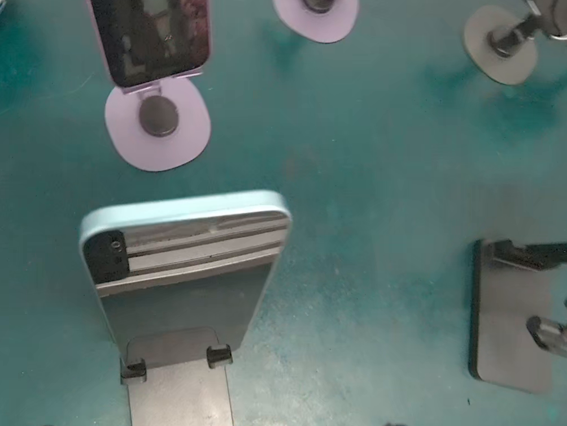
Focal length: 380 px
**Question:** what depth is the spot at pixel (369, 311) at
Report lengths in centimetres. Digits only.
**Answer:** 32.1

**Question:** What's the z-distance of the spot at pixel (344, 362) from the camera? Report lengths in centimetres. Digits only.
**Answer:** 30.3

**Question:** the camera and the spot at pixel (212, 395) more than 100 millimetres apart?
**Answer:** Yes.

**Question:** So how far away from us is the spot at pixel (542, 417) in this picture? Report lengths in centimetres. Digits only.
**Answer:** 34.7

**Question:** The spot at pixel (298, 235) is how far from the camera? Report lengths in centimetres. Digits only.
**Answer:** 31.8

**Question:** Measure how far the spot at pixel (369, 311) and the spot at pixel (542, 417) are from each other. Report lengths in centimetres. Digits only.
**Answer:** 16.9

